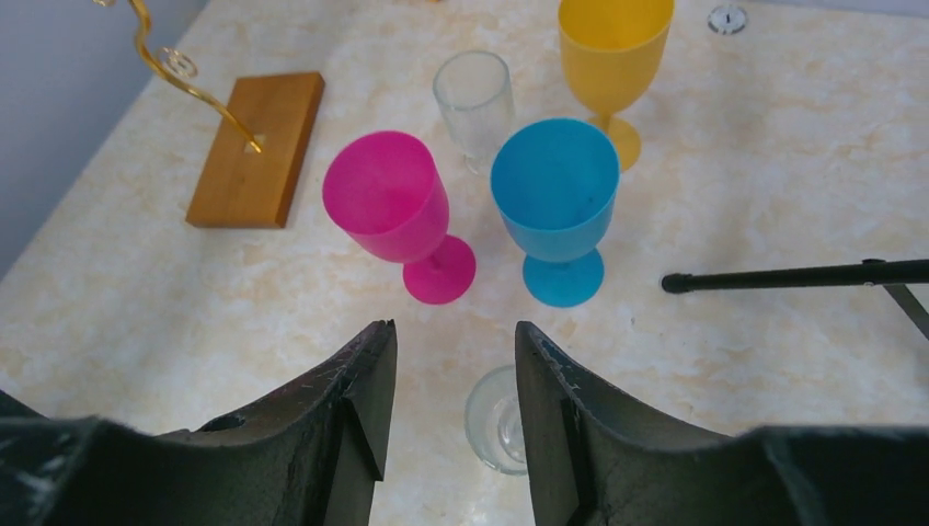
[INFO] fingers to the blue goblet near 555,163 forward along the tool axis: 19.7 centimeters.
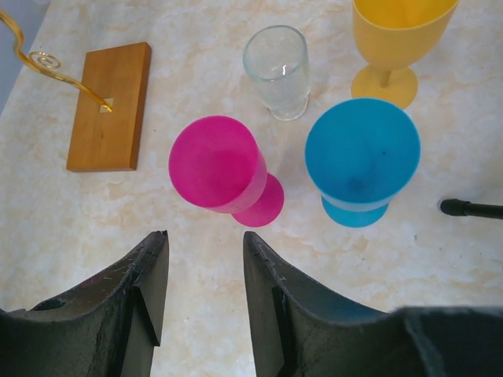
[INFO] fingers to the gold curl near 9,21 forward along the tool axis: 29.7 centimeters.
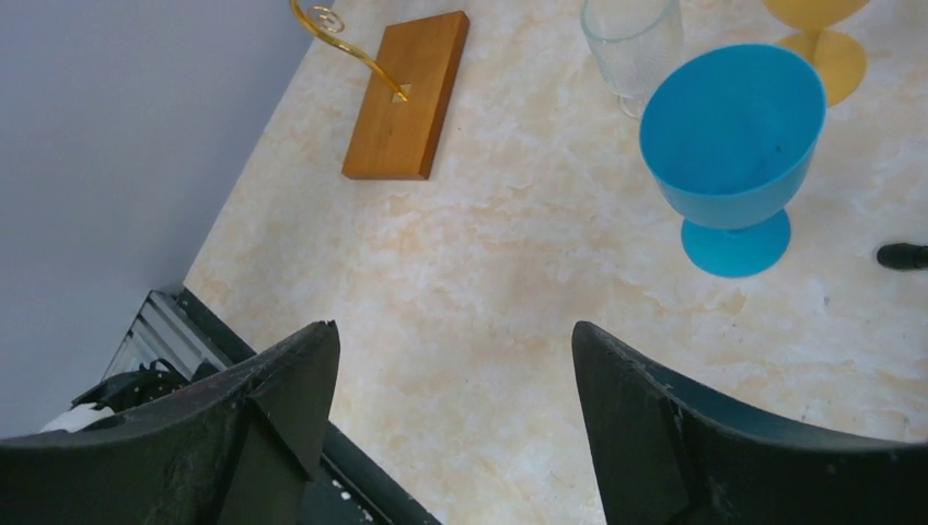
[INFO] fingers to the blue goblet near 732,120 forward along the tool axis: 16.6 centimeters.
